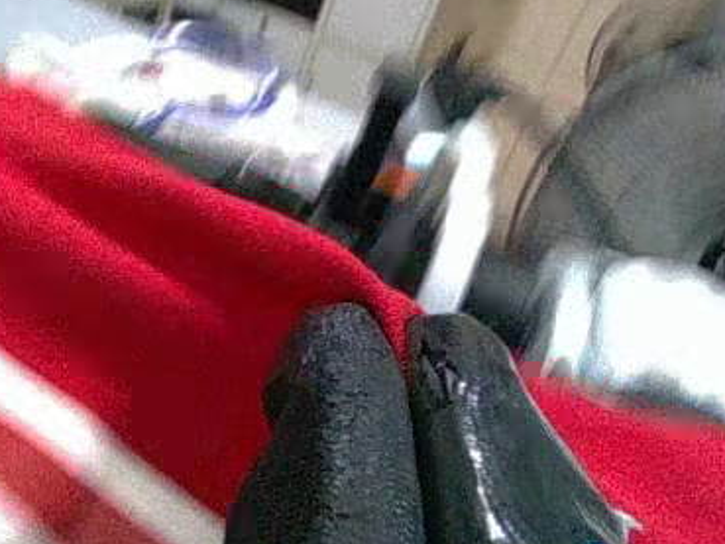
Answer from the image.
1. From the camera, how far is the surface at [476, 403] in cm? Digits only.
7.0
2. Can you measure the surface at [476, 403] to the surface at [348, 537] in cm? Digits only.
1.8
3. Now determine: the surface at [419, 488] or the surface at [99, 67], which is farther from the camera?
surface at [99, 67]
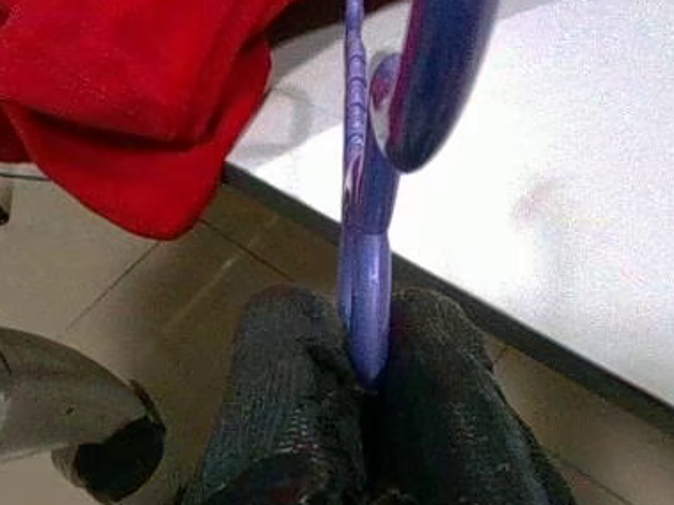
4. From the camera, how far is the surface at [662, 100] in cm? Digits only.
26.3
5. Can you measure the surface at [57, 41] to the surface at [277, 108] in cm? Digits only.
8.5
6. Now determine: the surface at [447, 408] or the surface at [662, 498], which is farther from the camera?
surface at [662, 498]
